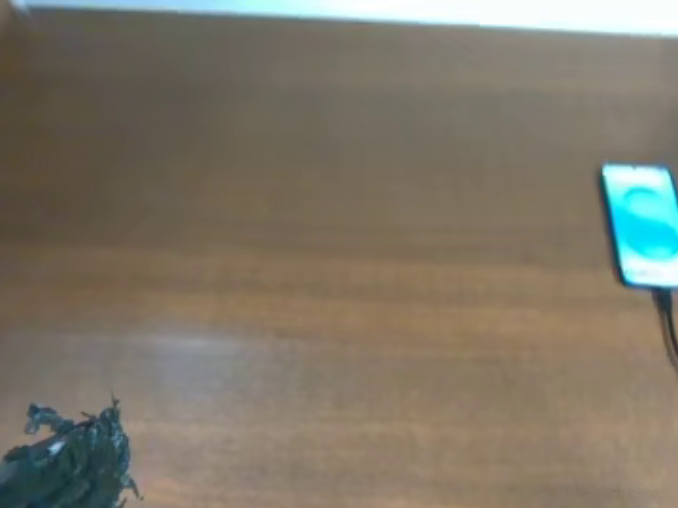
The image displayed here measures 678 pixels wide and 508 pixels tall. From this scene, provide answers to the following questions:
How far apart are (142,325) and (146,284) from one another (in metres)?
0.04

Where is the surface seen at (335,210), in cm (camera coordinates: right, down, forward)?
(-0.1, -4.4, 62.7)

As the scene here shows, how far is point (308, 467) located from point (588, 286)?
0.975 feet

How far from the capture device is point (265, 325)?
54.6 centimetres

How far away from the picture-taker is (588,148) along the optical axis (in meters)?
0.67

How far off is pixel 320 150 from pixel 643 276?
362 mm

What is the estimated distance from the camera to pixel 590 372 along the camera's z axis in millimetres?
494

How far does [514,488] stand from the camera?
0.44 meters

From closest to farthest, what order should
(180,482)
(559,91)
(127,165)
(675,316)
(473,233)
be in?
1. (180,482)
2. (675,316)
3. (473,233)
4. (127,165)
5. (559,91)

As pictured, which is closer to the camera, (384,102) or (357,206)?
(357,206)

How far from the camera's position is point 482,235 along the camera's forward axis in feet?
1.95

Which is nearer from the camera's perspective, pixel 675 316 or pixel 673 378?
pixel 673 378

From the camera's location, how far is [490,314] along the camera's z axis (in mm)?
537

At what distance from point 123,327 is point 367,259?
0.722ft

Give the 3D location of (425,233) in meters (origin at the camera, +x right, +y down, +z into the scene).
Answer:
(0.087, -0.021, 0.602)

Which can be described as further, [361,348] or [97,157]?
[97,157]

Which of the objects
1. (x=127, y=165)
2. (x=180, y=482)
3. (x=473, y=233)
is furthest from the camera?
(x=127, y=165)

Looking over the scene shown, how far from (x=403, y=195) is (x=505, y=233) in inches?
4.45

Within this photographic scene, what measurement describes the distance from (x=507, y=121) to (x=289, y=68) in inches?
11.05

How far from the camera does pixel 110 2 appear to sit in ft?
2.89

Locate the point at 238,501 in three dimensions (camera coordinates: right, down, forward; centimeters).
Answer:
(-7.0, 17.7, 45.4)

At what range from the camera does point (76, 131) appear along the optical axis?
724mm

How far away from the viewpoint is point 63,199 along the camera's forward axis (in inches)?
25.84
